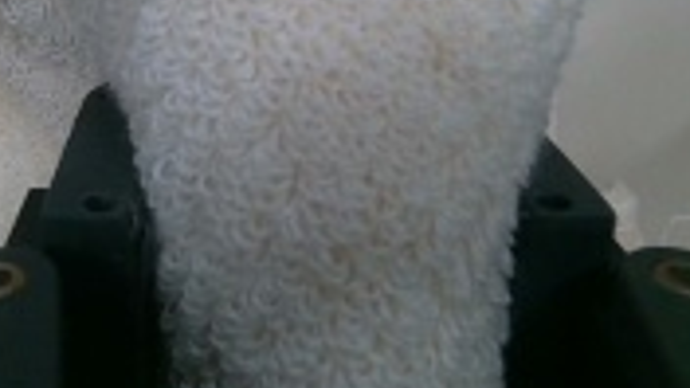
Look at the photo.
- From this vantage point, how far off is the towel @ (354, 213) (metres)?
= 0.075
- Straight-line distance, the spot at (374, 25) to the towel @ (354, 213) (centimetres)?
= 1.6
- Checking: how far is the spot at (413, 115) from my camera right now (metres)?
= 0.074
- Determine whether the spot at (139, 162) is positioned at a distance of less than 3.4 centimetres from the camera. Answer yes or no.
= No.
